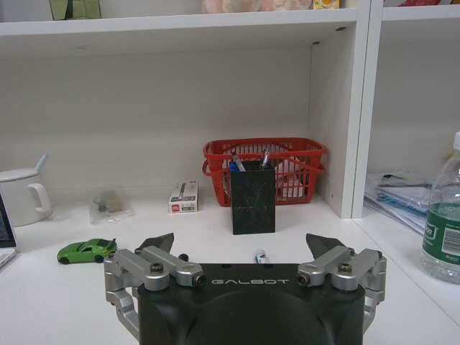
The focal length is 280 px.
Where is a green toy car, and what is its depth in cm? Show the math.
Position in the image: (88, 251)
Opposite edges: (57, 252), (115, 249)
Apparent size = sqrt((115 - 57)^2 + (252 - 249)^2) = 58 px
Actual size ≈ 8.6 cm
Depth = focal length * actual size / apparent size = 280 * 8.6 / 58 = 41.5 cm
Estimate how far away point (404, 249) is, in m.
0.410
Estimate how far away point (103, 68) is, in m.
0.665
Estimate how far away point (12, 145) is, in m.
0.718
